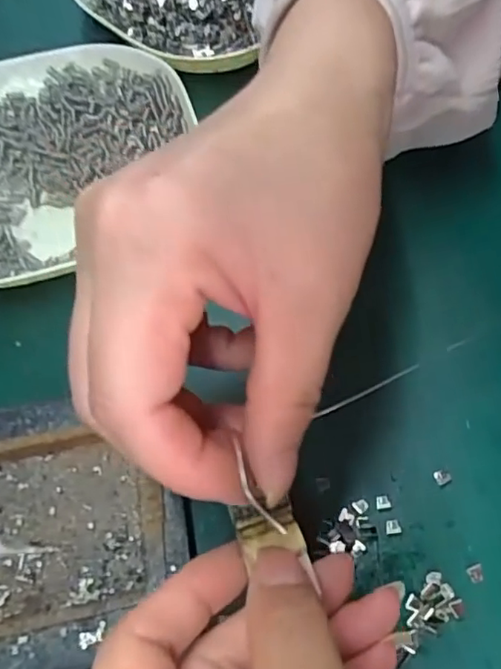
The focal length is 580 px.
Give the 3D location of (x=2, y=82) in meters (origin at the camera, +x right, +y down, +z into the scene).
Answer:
(-0.125, -0.129, 0.341)

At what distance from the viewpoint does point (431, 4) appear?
0.212m

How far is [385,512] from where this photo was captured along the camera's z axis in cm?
21.1

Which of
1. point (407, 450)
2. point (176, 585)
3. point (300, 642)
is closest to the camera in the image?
point (300, 642)

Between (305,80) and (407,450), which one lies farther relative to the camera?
(407,450)

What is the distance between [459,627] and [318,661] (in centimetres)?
8.8

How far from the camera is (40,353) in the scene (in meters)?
0.270

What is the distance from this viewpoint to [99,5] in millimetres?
365

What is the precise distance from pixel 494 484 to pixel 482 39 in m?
0.180

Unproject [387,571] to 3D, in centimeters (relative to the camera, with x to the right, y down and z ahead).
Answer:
(5.0, 8.7, 20.2)

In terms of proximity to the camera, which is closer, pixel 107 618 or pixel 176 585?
pixel 176 585

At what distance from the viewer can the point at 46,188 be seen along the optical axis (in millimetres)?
312

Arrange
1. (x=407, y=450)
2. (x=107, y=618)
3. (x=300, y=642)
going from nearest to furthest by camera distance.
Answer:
(x=300, y=642) → (x=107, y=618) → (x=407, y=450)

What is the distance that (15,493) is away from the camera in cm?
23.5

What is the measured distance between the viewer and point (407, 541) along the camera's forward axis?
20.4 cm

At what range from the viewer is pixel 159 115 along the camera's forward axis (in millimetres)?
319

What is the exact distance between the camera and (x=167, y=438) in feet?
0.456

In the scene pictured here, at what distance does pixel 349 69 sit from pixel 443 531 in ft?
0.526

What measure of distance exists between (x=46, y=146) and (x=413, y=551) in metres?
0.261

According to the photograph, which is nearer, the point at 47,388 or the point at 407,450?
the point at 407,450

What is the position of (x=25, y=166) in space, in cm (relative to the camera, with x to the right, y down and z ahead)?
(-10.7, -8.1, 31.8)

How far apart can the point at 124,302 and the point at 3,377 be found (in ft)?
0.516

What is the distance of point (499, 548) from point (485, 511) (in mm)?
15
